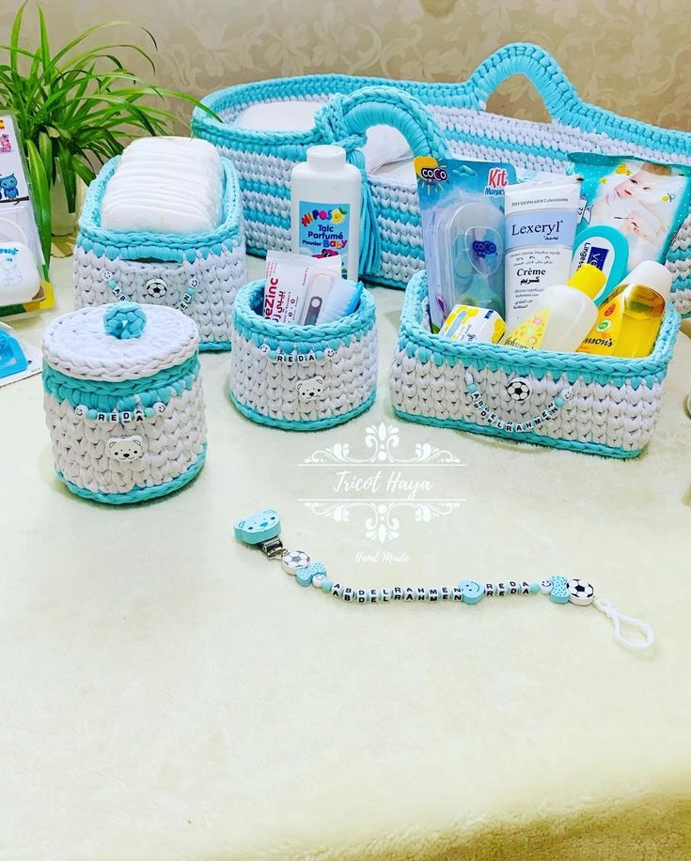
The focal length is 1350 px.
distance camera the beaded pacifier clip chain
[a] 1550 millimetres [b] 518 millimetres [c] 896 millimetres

c

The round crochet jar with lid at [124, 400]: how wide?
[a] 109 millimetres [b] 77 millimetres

a

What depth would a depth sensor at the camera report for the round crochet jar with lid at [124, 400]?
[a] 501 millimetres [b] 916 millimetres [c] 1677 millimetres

b

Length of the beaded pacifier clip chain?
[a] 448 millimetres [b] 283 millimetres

b

